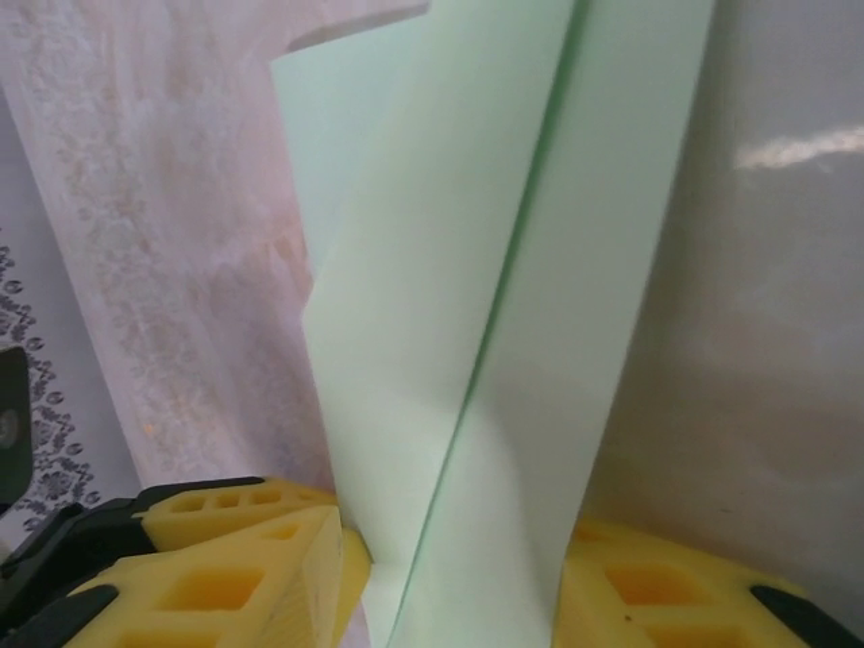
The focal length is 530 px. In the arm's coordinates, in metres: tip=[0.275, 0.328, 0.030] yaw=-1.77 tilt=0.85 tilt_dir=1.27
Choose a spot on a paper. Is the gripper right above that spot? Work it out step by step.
Paper: at (527, 367)
Spot straight below the gripper: (490, 495)
Gap right in the picture ~ 0.005 m
Gap up in the picture ~ 0.029 m
Picture right, in the arm's axes = (cos(yaw), sin(yaw)) = (cos(-1.77), sin(-1.77)) = (-0.198, -0.980)
Picture up, in the arm's axes = (-sin(yaw), cos(yaw)) = (0.980, -0.198)
Move = gap right * picture right + gap up * picture up = 0.005 * (-0.198, -0.980) + 0.029 * (0.980, -0.198) = (0.027, -0.011) m
Target = tip + move = (0.275, 0.328) + (0.027, -0.011) = (0.302, 0.317) m
Distance to move = sqrt(0.027**2 + (-0.011)**2) = 0.029 m
Lined up (within 0.02 m)? 0.029 >= 0.02, so no
